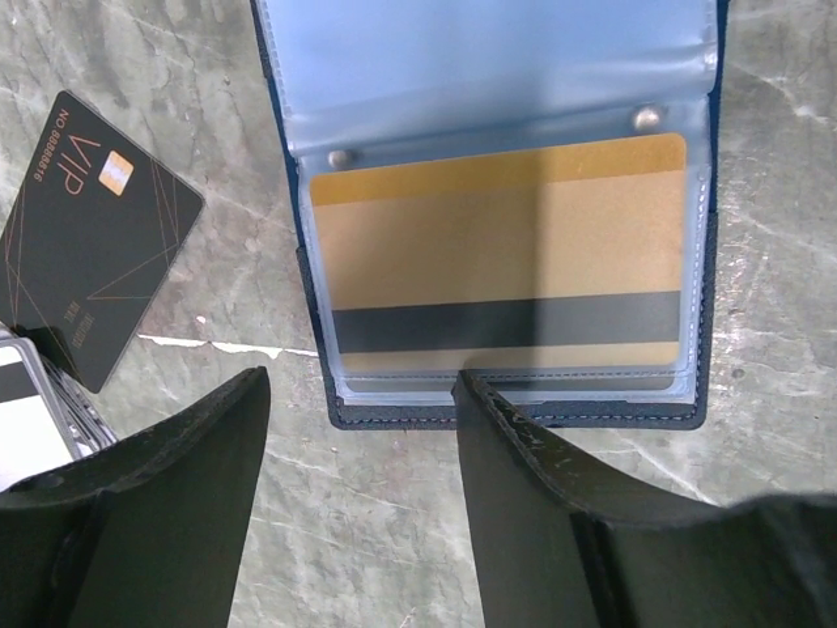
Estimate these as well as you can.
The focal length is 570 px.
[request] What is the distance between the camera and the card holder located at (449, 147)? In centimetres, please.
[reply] 12.9 centimetres
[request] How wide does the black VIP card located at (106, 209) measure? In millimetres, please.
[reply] 54 millimetres
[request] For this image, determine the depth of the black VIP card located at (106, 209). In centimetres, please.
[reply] 17.2 centimetres
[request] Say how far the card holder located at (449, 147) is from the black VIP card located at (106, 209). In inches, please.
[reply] 4.3 inches
